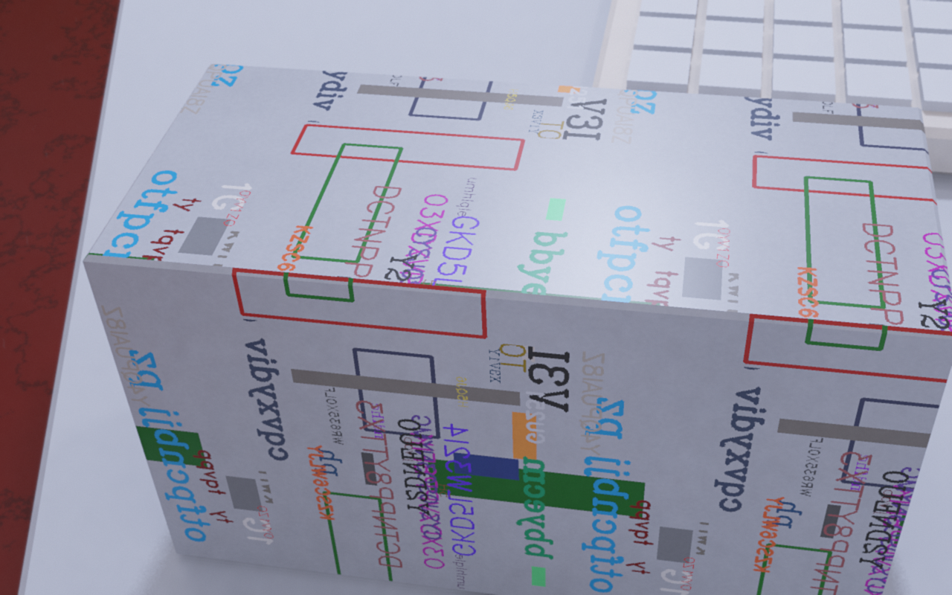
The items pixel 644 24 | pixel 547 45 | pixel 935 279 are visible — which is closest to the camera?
pixel 935 279

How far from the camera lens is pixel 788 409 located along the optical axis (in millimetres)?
183

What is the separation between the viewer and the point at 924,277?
177 millimetres

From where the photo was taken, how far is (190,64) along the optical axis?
37.6 cm

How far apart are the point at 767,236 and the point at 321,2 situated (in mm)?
252

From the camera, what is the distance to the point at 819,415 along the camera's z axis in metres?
0.182

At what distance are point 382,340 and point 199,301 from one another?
29mm

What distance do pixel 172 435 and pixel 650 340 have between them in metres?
0.087

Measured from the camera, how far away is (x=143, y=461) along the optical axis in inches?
10.06

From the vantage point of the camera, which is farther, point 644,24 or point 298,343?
point 644,24

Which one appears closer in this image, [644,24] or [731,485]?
[731,485]

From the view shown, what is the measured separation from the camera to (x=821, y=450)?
0.614 feet

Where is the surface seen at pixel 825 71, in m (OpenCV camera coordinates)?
(0.093, -0.060, 0.328)

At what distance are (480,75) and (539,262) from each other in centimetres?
19.2

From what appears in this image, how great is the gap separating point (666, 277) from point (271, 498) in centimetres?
8.5

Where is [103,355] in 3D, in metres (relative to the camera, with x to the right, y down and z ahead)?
(-0.085, 0.013, 0.280)

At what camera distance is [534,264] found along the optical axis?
183 millimetres

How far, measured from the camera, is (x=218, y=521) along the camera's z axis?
227 mm

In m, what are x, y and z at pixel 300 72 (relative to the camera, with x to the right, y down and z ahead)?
(-0.032, -0.041, 0.226)

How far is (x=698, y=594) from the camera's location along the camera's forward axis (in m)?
0.216

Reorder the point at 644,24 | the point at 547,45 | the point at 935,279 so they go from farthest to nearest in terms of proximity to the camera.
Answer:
the point at 547,45, the point at 644,24, the point at 935,279

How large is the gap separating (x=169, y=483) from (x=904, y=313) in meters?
0.129
